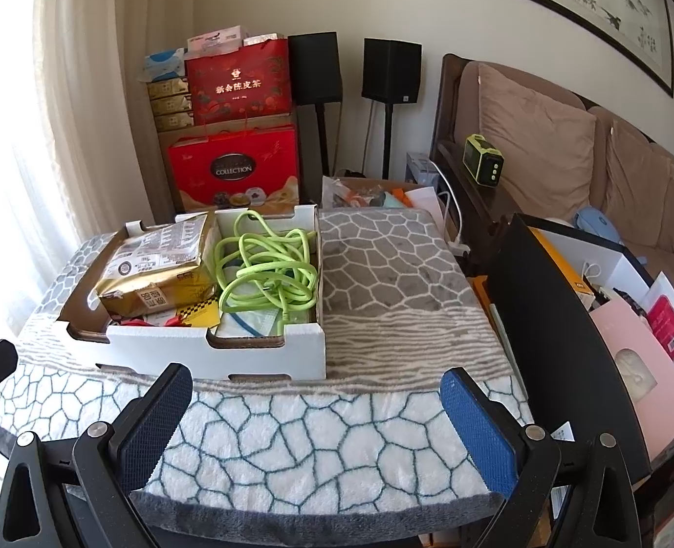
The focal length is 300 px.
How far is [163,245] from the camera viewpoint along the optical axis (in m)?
0.285

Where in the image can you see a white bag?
[251, 329]

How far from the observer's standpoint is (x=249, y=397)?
21.7 centimetres

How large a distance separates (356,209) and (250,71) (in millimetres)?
514

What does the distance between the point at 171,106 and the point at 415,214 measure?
0.723 m

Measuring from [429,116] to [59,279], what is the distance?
125.1 cm

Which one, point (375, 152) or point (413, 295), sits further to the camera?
point (375, 152)

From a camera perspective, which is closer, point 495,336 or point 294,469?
point 294,469

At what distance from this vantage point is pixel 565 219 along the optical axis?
78.6 centimetres

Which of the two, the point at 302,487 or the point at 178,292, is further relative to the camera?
the point at 178,292

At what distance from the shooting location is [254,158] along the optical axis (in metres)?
0.692

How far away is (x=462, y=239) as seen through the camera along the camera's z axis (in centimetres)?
65.2

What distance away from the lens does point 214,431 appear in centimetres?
19.0

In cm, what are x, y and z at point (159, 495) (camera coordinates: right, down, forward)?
(-12.2, 15.6, 14.0)

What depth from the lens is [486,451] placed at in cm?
6.8

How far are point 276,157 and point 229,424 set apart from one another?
65.0 centimetres

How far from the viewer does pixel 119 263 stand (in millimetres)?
253

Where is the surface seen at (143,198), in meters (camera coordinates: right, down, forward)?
(-0.466, -0.187, 0.607)

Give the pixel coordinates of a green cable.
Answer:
(268, 268)
